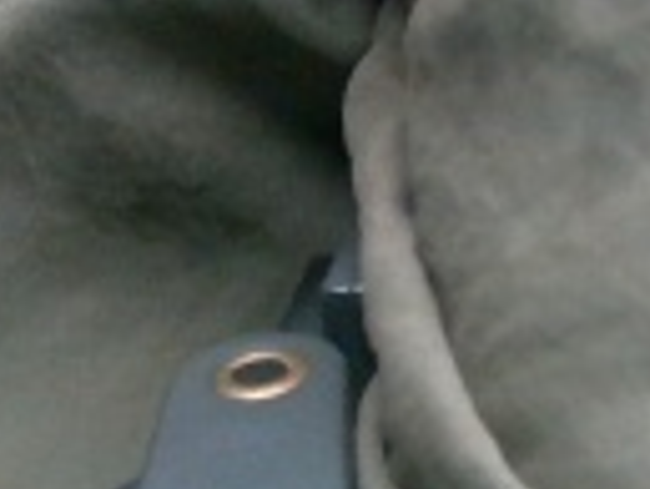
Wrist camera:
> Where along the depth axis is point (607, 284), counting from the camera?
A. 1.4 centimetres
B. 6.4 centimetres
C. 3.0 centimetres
B
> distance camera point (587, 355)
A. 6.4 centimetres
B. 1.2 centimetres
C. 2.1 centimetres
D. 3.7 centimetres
A
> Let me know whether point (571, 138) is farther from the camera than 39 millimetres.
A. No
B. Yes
B
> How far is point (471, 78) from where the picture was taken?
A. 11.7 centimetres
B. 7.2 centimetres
B
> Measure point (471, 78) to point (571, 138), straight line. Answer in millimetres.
9 millimetres
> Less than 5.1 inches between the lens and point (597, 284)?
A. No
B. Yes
B
